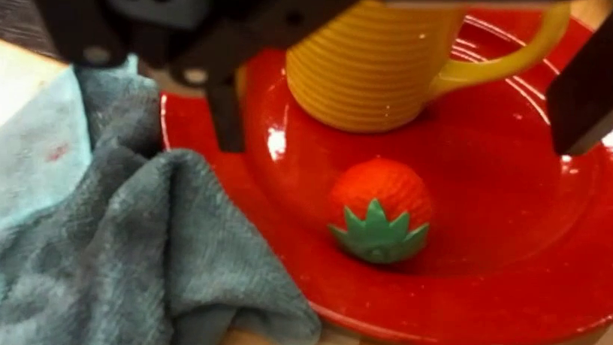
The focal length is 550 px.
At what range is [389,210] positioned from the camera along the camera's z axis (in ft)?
0.64

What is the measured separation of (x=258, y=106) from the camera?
0.852 feet

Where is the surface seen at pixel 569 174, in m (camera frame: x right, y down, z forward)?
(0.116, 0.001, 0.251)

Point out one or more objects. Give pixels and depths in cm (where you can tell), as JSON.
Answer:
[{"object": "red plate", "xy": [500, 307]}, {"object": "cloth", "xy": [79, 277]}, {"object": "toy strawberry", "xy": [381, 210], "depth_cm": 19.3}, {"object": "mug", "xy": [375, 74]}]

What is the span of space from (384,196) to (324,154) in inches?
2.32

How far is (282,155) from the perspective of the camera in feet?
0.81

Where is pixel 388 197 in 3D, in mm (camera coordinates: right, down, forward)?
(29, 9, 196)

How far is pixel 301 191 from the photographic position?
237mm

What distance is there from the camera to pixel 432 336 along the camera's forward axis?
17.9 centimetres

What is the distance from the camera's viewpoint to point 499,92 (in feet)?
0.92

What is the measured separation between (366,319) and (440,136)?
0.11 meters

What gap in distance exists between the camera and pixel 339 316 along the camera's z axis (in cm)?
18.1

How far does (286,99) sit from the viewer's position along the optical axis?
0.27 meters
